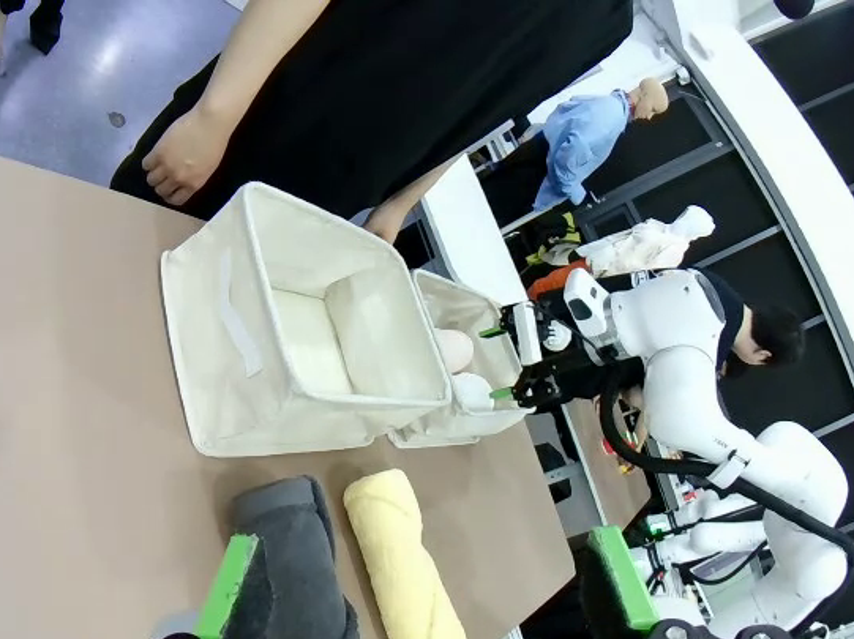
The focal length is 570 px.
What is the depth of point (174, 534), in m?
0.427
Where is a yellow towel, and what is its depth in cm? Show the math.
Location: (425, 631)
Edges: (371, 582), (431, 560)
Span in pixels = sqrt((431 - 371)^2 + (582 - 560)^2) = 64 px
Physical span ≈ 6.8 cm
Depth = focal length * physical span / span in pixels = 570 * 6.8 / 64 = 60.6 cm
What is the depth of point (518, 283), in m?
1.773
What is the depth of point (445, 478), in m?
0.847
